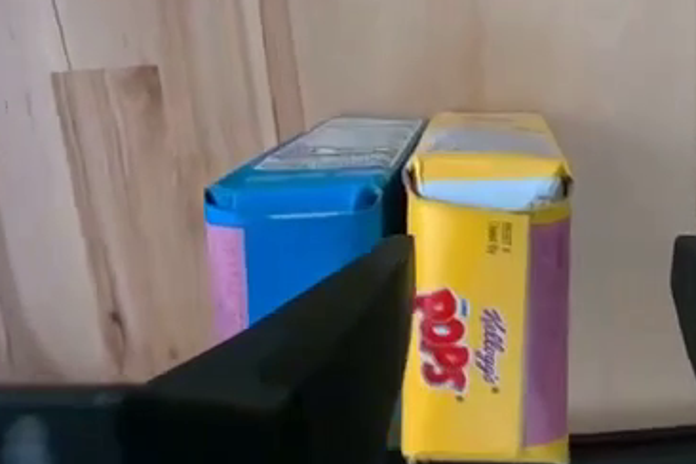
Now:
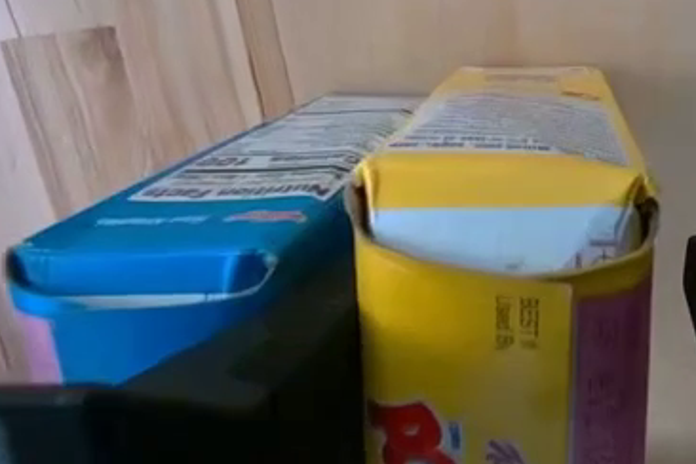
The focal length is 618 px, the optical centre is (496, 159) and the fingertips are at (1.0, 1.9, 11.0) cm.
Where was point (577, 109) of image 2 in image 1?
[527, 135]
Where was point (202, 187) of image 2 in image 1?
[301, 162]
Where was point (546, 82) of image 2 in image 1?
[506, 121]
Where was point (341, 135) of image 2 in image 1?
[372, 138]
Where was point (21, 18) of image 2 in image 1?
[74, 55]
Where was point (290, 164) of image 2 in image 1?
[348, 151]
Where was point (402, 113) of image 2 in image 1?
[408, 127]
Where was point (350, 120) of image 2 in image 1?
[371, 130]
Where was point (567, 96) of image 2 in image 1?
[520, 129]
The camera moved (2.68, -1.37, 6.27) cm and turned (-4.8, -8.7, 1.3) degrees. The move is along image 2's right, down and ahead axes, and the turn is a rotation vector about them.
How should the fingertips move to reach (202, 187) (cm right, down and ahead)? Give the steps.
Match in image 1: (301, 162)
Lens distortion: small
Corrected for the turn = (301, 162) rotated by (4.8, 8.7, -1.3) degrees = (399, 114)
Parallax in x = 399 - 202 = 197 px
Pixels from centre = 399 - 496 = -97 px
Depth = (focal length * move right - pixels from centre * move ahead) / parallax = (618 * 2.68 - (-97) * 6.27) / 197 = (1656.24 - (-608.19)) / 197 = 2264.43 / 197 = 11.5 cm
Right of the camera = (x - centre x) * depth / focal length = (202 - 496) * 11.5 / 618 = -5.5 cm
Down from the camera = (y - centre y) * depth / focal length = (187 - 159) * 11.5 / 618 = 0.5 cm
Offset = (right, down, depth) - fingertips = (-5.5, 0.5, 11.5) - (1.0, 1.9, 11.0) = (-6.5, -1.4, 0.5) cm
Would closing now pinch that exact spot? no
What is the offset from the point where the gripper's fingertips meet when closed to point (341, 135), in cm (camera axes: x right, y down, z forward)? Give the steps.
Match in image 1: (372, 138)
Lens distortion: small
Corrected for the turn = (372, 138) rotated by (4.8, 8.7, -1.3) degrees = (466, 88)
Parallax in x = 466 - 341 = 125 px
Pixels from centre = 466 - 496 = -30 px
Depth = (focal length * move right - pixels from centre * move ahead) / parallax = (618 * 2.68 - (-30) * 6.27) / 125 = (1656.24 - (-188.1)) / 125 = 1844.34 / 125 = 14.8 cm
Right of the camera = (x - centre x) * depth / focal length = (341 - 496) * 14.8 / 618 = -3.7 cm
Down from the camera = (y - centre y) * depth / focal length = (135 - 159) * 14.8 / 618 = -0.6 cm
Offset = (right, down, depth) - fingertips = (-3.7, -0.6, 14.8) - (1.0, 1.9, 11.0) = (-4.7, -2.5, 3.8) cm
Would closing now pinch that exact spot? no
